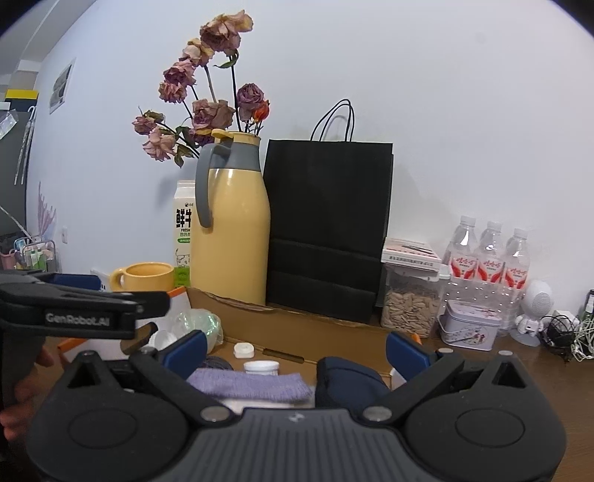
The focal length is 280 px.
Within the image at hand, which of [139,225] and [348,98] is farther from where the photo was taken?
[139,225]

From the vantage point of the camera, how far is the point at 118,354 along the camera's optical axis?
0.820ft

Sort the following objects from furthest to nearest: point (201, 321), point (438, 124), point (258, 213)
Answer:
point (438, 124), point (258, 213), point (201, 321)

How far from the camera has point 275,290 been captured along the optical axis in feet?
1.81

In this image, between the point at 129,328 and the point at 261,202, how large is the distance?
1.109ft

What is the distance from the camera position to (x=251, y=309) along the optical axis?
360 millimetres

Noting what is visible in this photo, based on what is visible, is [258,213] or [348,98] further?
[348,98]

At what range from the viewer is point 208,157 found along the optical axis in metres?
0.35

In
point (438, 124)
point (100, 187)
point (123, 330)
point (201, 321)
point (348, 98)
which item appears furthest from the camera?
point (100, 187)

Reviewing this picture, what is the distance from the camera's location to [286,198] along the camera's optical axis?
1.717 feet

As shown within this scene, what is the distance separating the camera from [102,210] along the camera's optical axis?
0.93 meters

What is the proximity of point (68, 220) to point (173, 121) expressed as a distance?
94.2 cm

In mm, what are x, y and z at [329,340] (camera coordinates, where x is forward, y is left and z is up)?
(339, -40, -92)

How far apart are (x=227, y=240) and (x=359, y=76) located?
0.47m

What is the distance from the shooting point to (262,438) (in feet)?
0.16

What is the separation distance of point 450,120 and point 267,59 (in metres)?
0.47

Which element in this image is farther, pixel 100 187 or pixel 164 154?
pixel 100 187

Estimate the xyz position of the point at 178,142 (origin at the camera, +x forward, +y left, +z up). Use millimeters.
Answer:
(550, 275, 291)

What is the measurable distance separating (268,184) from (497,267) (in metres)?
0.49

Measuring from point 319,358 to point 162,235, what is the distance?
68.9 centimetres

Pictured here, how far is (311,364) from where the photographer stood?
349 mm

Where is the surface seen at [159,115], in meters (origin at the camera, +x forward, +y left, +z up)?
(0.538, 0.335, 0.371)

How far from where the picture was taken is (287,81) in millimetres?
560
